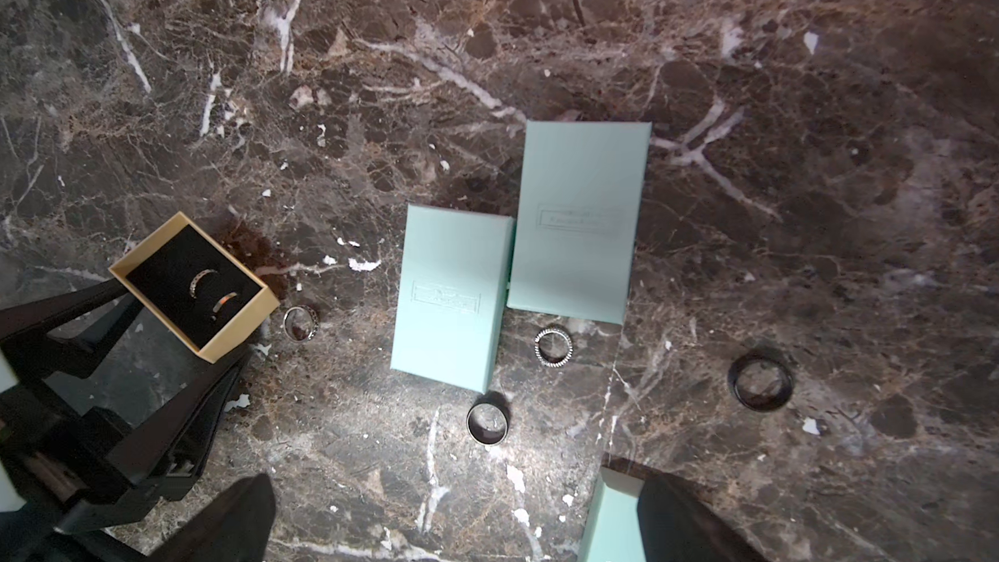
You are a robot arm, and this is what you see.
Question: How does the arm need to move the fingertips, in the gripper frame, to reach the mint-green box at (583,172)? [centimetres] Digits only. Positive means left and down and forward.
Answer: -5.6, -5.4, 10.5

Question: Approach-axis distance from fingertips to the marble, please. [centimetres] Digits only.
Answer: 19.8

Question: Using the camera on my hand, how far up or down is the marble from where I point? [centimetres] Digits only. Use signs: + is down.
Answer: -8.4

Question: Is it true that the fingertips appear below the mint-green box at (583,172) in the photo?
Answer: yes

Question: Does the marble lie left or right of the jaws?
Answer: left

